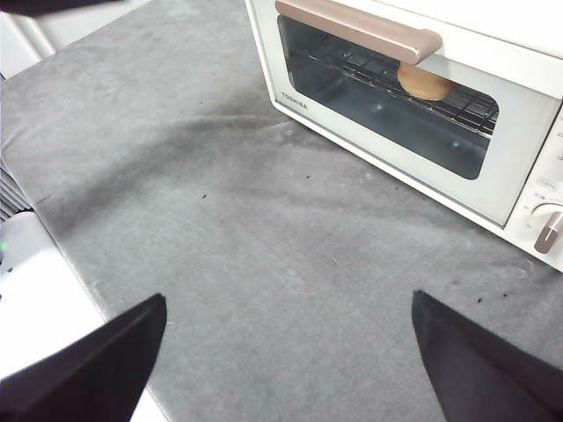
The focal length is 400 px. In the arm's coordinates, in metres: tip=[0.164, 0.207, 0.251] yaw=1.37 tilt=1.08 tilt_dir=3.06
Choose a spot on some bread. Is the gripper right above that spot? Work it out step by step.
Bread: at (422, 83)
Spot straight below the gripper: below the image
Gap right in the image ~ 0.096 m
Gap up in the image ~ 0.252 m
Image right, in the arm's axes = (cos(yaw), sin(yaw)) = (cos(1.37), sin(1.37)) = (0.199, 0.980)
Image up, in the arm's axes = (-sin(yaw), cos(yaw)) = (-0.980, 0.199)
Move = gap right * image right + gap up * image up = 0.096 * (0.199, 0.980) + 0.252 * (-0.980, 0.199) = (-0.228, 0.144) m
New position = tip + move = (0.164, 0.207) + (-0.228, 0.144) = (-0.064, 0.351) m
Length of the move = sqrt((-0.228)**2 + 0.144**2) = 0.270 m
Lined up (within 0.02 m)? 0.270 >= 0.02, so no
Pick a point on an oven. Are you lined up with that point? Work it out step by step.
Oven: at (529, 133)
Spot straight below the gripper: below the image
Gap right in the image ~ 0.142 m
Gap up in the image ~ 0.150 m
Image right, in the arm's axes = (cos(yaw), sin(yaw)) = (cos(1.37), sin(1.37)) = (0.199, 0.980)
Image up, in the arm's axes = (-sin(yaw), cos(yaw)) = (-0.980, 0.199)
Move = gap right * image right + gap up * image up = 0.142 * (0.199, 0.980) + 0.150 * (-0.980, 0.199) = (-0.119, 0.169) m
New position = tip + move = (0.164, 0.207) + (-0.119, 0.169) = (0.045, 0.376) m
Length of the move = sqrt((-0.119)**2 + 0.169**2) = 0.207 m
Lined up (within 0.02 m)? 0.207 >= 0.02, so no
